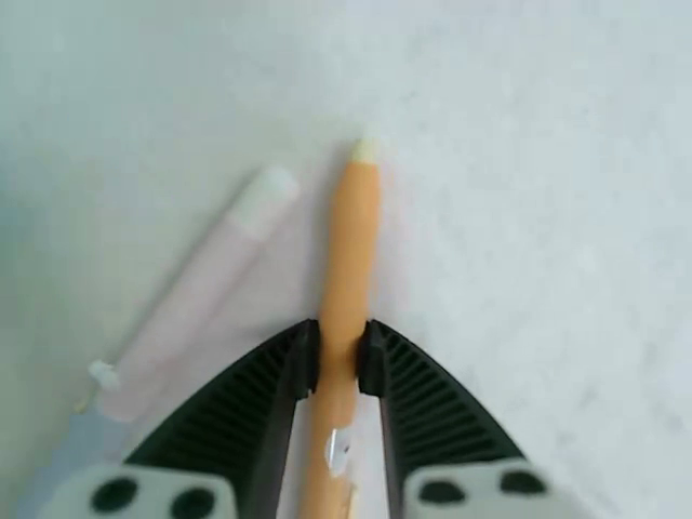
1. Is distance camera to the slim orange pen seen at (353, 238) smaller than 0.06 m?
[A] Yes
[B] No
[B] No
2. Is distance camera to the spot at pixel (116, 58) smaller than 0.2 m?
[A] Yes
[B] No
[A] Yes
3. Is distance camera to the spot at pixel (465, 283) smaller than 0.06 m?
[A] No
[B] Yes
[A] No
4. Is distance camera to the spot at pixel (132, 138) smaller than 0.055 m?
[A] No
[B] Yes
[A] No
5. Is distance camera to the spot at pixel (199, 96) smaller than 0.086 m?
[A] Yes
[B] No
[B] No
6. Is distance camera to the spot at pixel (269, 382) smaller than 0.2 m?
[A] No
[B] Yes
[B] Yes
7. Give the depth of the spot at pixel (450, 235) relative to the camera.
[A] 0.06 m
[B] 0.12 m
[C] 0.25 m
[B] 0.12 m
